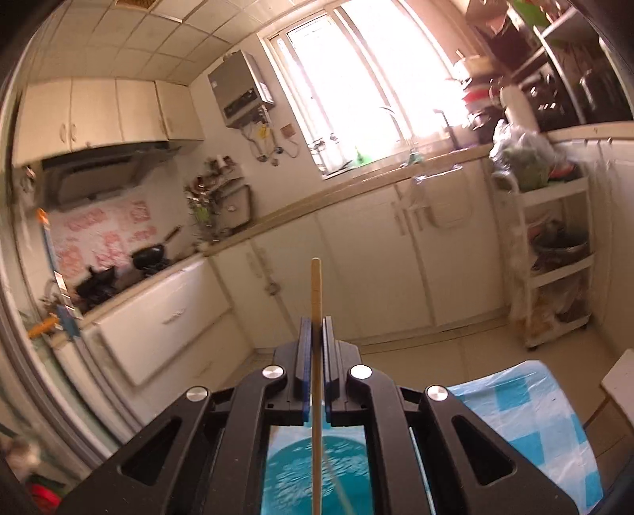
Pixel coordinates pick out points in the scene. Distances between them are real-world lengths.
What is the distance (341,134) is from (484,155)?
964 mm

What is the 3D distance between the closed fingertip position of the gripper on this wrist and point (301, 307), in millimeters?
1141

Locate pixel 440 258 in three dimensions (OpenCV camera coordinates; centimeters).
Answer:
(50.5, -2.7, 91.1)

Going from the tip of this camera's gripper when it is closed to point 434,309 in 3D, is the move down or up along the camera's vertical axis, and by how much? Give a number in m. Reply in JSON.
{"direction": "down", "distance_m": 0.163}

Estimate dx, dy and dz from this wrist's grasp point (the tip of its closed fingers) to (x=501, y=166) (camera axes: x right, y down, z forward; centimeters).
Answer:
(59.0, -35.4, 43.8)

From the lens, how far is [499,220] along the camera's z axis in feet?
2.426

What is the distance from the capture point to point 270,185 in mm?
1632

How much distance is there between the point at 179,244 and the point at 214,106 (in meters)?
1.164

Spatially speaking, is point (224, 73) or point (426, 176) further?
point (224, 73)

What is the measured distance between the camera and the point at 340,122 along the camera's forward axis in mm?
1385

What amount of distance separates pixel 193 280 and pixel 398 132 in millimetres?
1473

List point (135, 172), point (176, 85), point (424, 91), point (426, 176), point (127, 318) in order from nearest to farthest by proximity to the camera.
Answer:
1. point (426, 176)
2. point (127, 318)
3. point (424, 91)
4. point (135, 172)
5. point (176, 85)

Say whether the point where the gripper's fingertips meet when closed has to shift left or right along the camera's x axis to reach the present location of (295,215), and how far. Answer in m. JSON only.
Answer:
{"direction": "left", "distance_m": 0.098}

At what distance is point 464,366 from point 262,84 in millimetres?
1962

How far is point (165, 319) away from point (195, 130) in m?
1.506

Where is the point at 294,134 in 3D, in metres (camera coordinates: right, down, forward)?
(-0.149, -0.871, 1.456)

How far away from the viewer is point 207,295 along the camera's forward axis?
4.143 ft

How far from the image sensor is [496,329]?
0.862m

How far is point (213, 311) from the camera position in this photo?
127.1 cm

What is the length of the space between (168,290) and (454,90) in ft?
6.486

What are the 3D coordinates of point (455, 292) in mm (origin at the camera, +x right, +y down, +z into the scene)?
(604, 118, 933)

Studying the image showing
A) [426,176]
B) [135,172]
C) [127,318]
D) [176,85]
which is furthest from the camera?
[176,85]

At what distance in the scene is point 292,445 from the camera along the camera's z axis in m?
0.340

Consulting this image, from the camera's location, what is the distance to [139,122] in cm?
110.3

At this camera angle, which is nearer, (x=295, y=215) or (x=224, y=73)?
(x=295, y=215)

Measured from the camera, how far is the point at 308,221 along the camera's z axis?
3.498 feet

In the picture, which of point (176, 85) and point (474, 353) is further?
point (176, 85)
